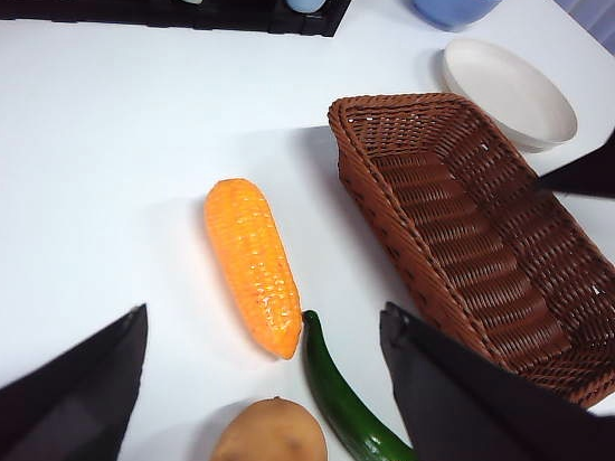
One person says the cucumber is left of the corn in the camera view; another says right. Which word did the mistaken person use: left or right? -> left
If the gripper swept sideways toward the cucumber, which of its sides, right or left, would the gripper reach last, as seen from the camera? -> right
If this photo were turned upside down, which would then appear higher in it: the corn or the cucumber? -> the cucumber
